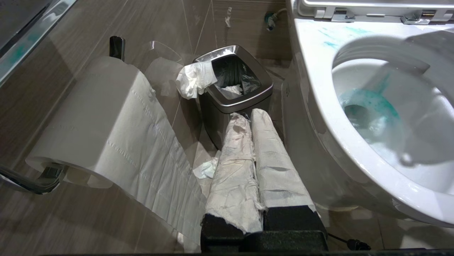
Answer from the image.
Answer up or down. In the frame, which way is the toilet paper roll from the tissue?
Down
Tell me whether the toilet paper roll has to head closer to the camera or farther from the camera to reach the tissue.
Farther
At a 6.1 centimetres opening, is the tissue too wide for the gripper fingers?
Yes
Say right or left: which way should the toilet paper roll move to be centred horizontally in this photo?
Right
